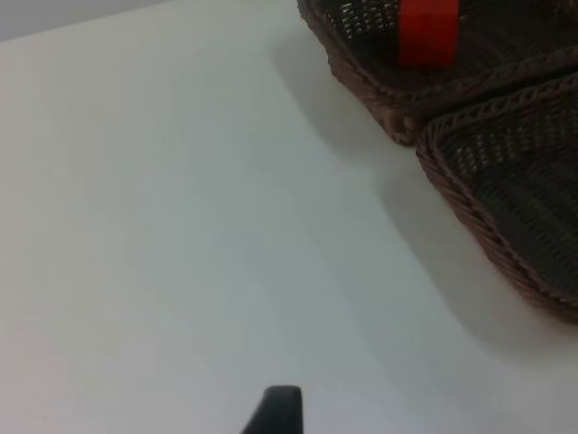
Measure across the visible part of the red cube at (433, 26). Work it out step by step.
Real size ≈ 4.8 cm
Edge pixels: (400, 26), (458, 26)
Size in pixels = 458 - 400 = 58 px
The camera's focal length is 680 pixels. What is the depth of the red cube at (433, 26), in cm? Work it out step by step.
Depth = focal length · real size / size in pixels = 680 · 4.8 / 58 = 56.3 cm
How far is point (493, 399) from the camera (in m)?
0.422
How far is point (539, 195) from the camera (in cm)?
51.3
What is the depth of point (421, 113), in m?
0.506
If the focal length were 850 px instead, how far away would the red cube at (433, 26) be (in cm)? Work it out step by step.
Depth = focal length · real size / size in pixels = 850 · 4.8 / 58 = 70.3 cm
